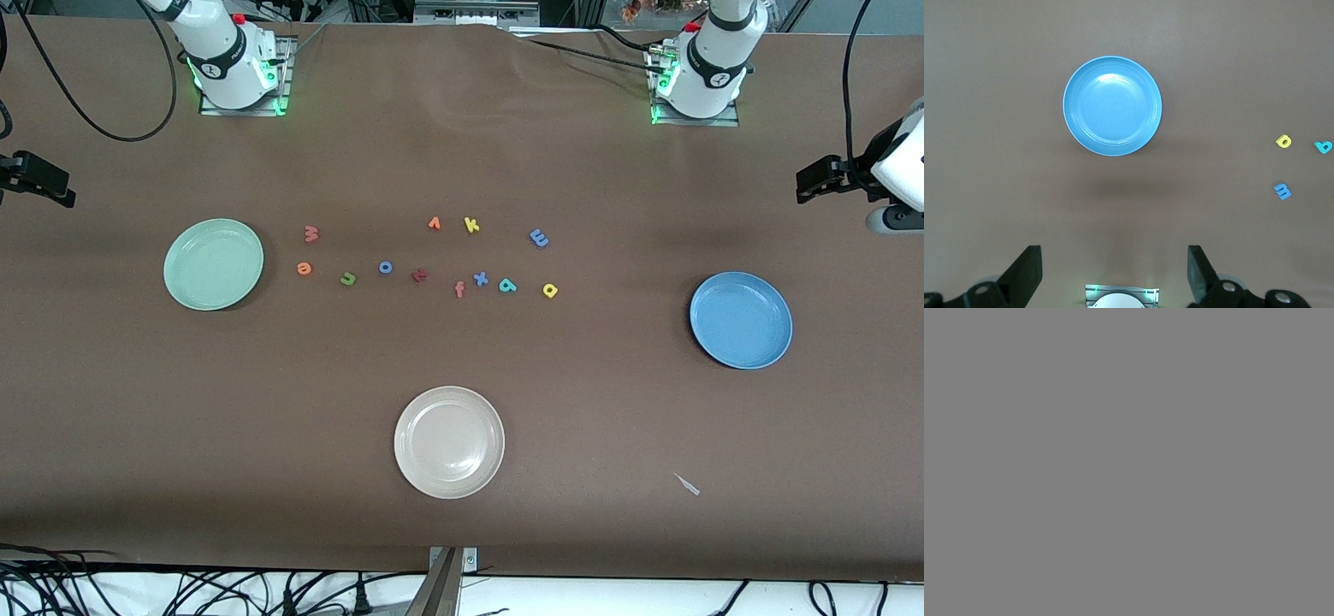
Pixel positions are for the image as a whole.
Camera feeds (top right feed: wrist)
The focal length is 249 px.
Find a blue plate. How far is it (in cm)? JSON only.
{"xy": [1112, 106], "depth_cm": 51.1}
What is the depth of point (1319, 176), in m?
0.546
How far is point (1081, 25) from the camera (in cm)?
47.6
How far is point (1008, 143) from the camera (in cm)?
54.5
